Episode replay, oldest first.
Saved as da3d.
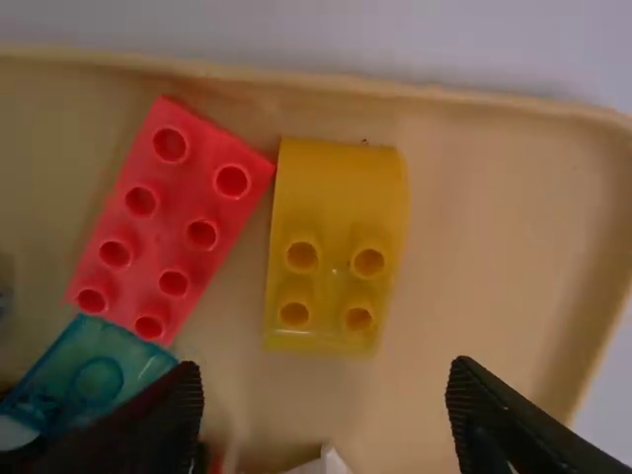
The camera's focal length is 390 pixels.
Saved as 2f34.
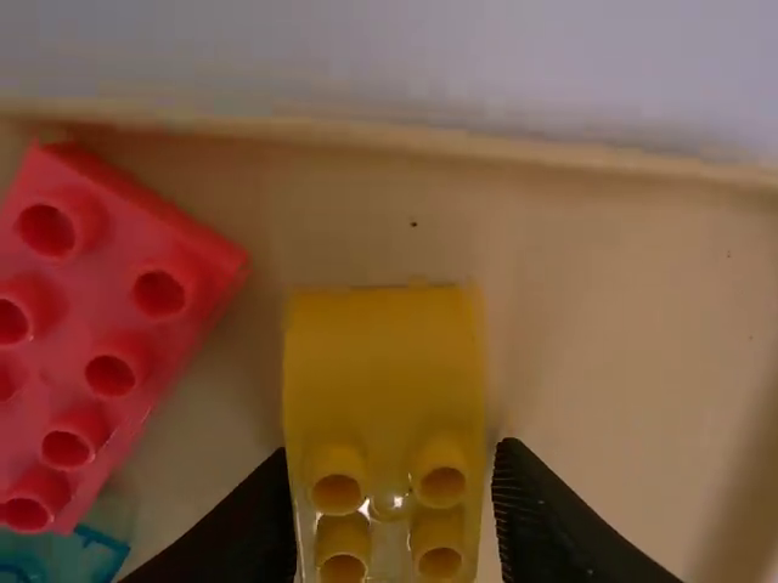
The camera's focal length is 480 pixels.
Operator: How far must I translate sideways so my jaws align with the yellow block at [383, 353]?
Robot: left 0.3 centimetres
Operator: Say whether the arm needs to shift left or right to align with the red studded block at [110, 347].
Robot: left
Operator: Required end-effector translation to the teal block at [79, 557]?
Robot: left 6.5 centimetres, down 1.6 centimetres, back 0.8 centimetres
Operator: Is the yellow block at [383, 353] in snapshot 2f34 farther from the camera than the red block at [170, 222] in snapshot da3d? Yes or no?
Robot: no
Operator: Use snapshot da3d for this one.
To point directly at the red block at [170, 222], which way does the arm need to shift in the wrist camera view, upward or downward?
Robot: up
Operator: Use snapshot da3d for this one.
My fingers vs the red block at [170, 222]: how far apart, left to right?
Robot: left 4.0 centimetres
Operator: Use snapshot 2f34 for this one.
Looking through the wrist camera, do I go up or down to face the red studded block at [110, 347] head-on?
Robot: up
